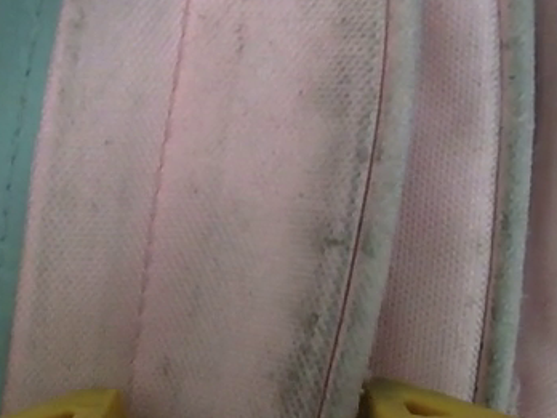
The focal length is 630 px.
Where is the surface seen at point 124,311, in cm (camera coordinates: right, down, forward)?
(-2.2, 1.5, 8.8)

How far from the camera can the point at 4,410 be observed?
85mm

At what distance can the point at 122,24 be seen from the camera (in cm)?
8.1

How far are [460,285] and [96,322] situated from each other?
5.3cm

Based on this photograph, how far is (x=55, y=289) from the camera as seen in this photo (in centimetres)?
8.5

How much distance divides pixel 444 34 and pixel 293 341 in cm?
5.1

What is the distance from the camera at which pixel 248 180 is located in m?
0.086

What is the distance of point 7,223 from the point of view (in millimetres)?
83

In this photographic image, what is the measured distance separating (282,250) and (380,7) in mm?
34

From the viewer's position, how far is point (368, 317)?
8.2 centimetres

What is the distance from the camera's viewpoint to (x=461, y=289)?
0.309 feet

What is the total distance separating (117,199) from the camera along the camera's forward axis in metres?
0.086

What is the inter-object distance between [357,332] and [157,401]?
32mm

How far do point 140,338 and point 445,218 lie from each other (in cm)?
4.8

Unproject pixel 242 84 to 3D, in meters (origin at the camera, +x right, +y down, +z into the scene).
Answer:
(-0.005, -0.017, 0.085)

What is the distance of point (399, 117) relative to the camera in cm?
8.1

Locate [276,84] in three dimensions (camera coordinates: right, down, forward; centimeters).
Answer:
(0.0, -1.7, 8.4)

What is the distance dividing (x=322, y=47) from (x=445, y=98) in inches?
0.94
